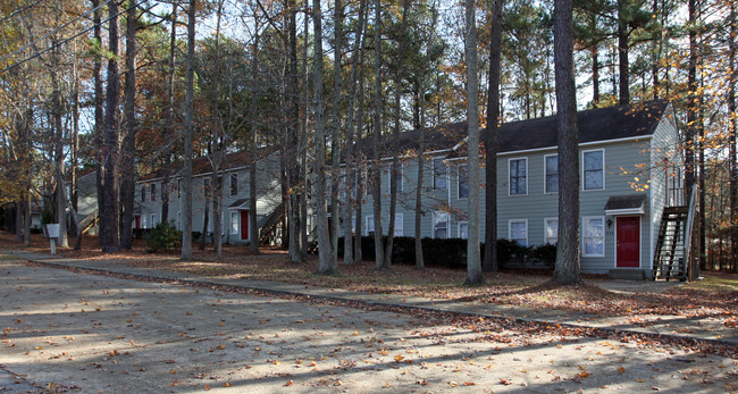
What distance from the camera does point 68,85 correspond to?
2289 centimetres

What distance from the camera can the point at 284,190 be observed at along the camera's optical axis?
83.1 ft

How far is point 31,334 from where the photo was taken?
7.32m

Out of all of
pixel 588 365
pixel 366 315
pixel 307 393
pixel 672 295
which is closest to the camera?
pixel 307 393

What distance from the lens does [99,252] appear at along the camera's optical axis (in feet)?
76.8

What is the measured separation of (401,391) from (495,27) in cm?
1542

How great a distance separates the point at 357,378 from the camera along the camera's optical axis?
5484 mm

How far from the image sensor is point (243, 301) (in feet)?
35.9

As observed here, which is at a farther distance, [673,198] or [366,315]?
[673,198]

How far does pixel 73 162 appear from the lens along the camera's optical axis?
24.3 metres

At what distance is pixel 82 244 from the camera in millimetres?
30625

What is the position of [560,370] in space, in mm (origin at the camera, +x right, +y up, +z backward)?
(2167, -1968, -5938)

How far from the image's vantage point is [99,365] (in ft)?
19.2

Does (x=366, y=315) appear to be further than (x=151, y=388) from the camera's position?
Yes

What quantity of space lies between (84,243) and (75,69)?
42.1 ft

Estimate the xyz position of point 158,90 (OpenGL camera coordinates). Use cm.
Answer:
(-1254, 635, -3120)

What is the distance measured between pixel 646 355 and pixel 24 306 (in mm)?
10373

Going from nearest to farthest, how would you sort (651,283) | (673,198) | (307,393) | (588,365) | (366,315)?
(307,393) < (588,365) < (366,315) < (651,283) < (673,198)

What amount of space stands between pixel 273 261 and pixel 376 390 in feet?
53.8

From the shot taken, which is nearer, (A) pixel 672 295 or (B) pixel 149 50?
(A) pixel 672 295

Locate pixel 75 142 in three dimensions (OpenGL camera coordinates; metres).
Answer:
(-13.90, 2.58, -24.81)

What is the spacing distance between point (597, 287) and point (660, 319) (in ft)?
11.3

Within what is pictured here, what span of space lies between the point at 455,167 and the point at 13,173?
21.3 metres
